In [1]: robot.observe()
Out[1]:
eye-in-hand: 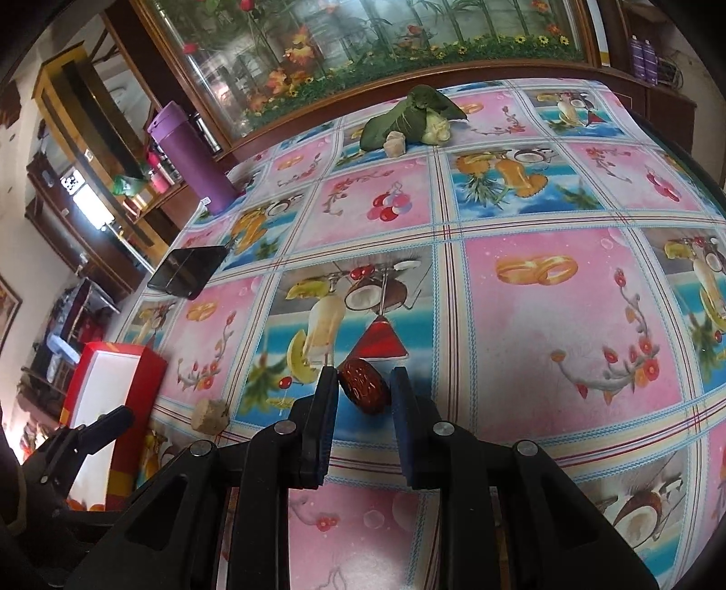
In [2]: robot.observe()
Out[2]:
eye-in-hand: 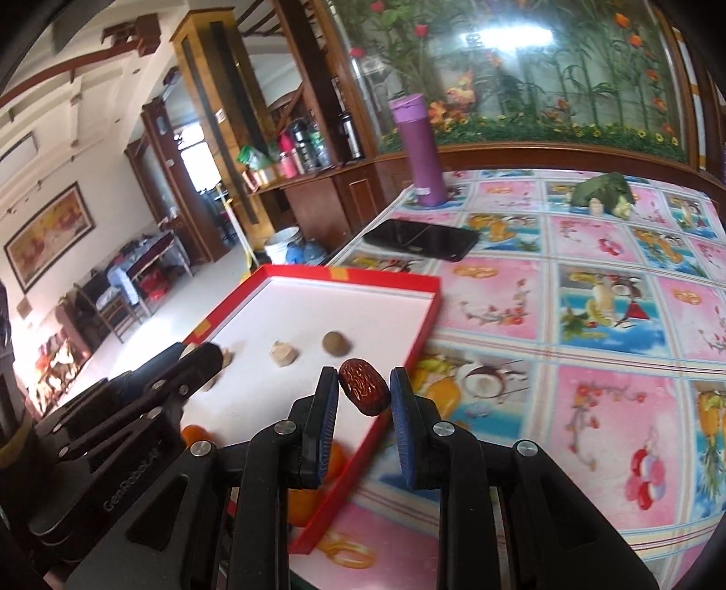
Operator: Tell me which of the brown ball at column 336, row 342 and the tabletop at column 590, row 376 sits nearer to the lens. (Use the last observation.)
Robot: Of the tabletop at column 590, row 376 and the brown ball at column 336, row 342, the one nearer the lens is the tabletop.
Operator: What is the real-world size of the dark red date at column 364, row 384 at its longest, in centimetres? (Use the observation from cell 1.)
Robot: The longest side of the dark red date at column 364, row 384 is approximately 3 cm.
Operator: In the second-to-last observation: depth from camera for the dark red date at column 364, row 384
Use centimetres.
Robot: The distance between the lens and the dark red date at column 364, row 384 is 12 cm.
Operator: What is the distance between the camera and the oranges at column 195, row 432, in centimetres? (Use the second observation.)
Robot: The oranges at column 195, row 432 sits 19 cm from the camera.
